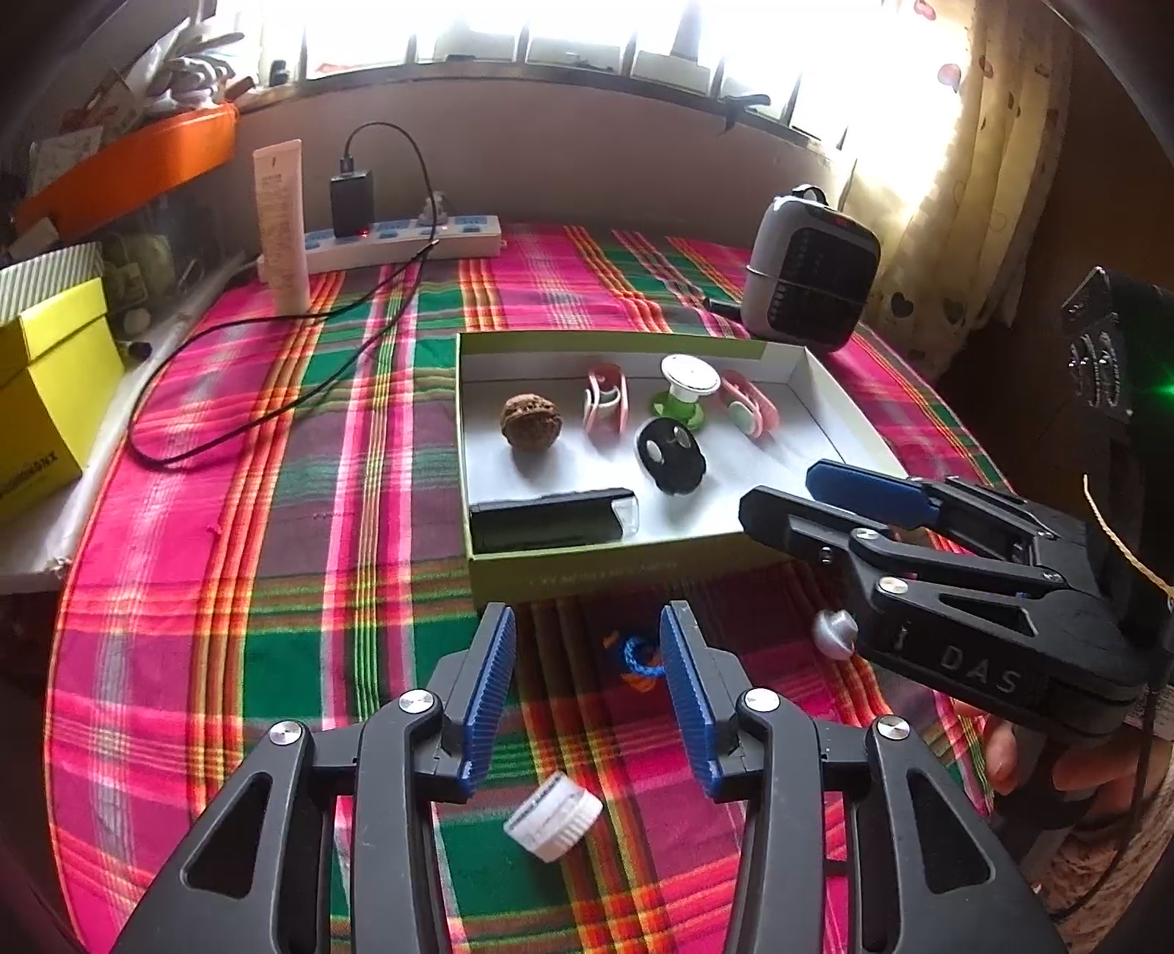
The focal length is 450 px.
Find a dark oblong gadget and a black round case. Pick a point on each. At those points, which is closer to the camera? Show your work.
Dark oblong gadget: at (551, 518), depth ≈ 17.1 cm
Black round case: at (670, 456), depth ≈ 21.2 cm
Compare the depths: 17.1 < 21.2
Closer: dark oblong gadget
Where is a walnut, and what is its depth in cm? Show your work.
Location: (530, 420)
Edge pixels: (501, 414), (559, 433)
Apparent size = sqrt((559 - 501)^2 + (433 - 414)^2) = 61 px
Real size ≈ 3.0 cm
Depth = focal length * real size / apparent size = 450 * 3.0 / 61 = 22.1 cm
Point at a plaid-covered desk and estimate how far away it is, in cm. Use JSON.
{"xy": [309, 588], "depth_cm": 16.2}
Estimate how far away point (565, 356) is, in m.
0.258
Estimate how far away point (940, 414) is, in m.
0.365
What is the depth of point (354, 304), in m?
0.305
